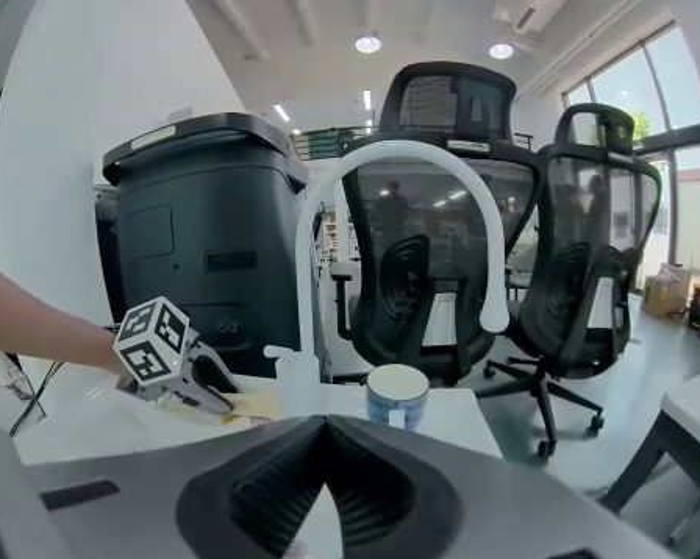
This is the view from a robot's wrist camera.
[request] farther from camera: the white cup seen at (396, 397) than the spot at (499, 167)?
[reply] No.
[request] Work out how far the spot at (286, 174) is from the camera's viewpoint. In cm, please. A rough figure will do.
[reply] 55 centimetres.
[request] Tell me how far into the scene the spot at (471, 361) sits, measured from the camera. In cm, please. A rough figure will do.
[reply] I'd estimate 67 centimetres.
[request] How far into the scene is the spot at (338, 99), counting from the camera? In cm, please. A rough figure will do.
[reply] Estimated at 498 centimetres.
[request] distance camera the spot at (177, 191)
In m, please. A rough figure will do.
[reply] Estimated at 0.45 metres.
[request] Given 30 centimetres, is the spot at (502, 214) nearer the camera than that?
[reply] No.
